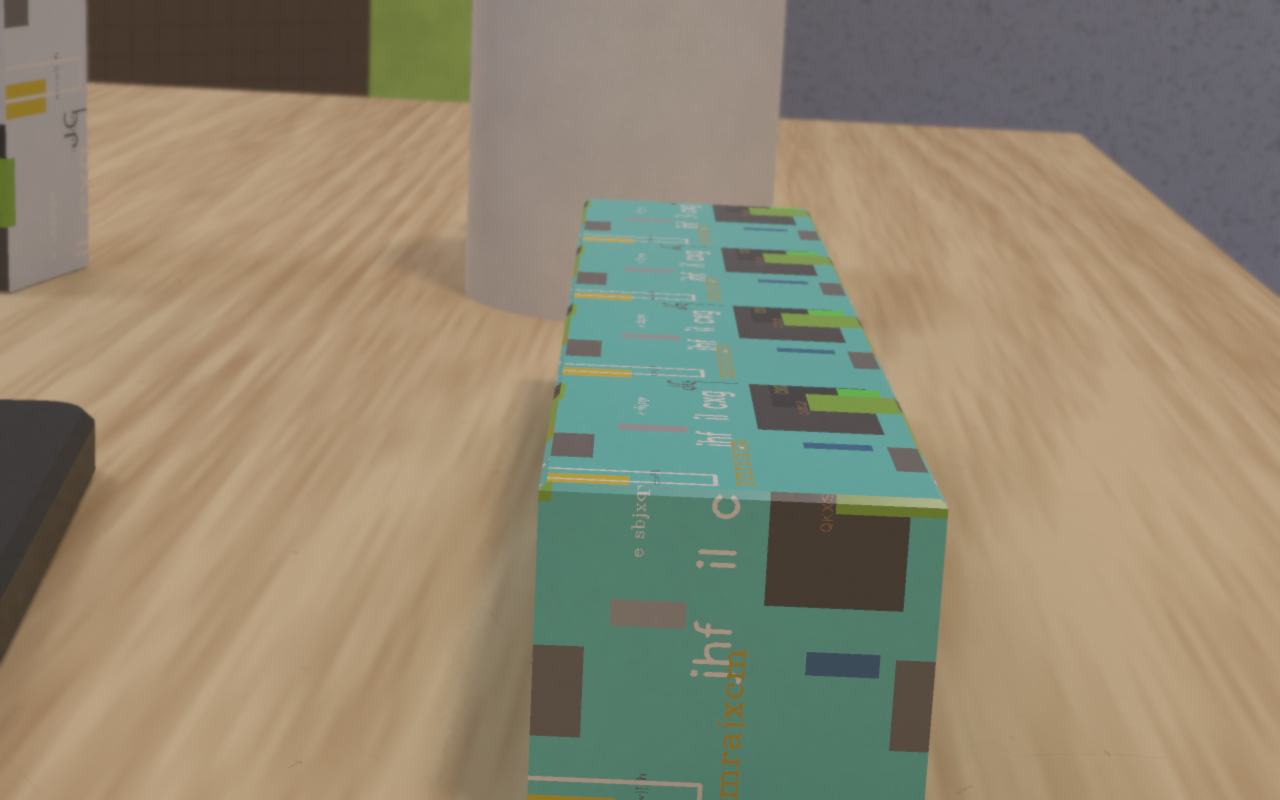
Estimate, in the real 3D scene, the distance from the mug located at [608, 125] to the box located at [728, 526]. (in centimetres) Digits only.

28.1

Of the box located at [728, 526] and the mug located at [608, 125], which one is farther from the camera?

mug

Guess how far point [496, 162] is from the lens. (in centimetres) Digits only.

52.6

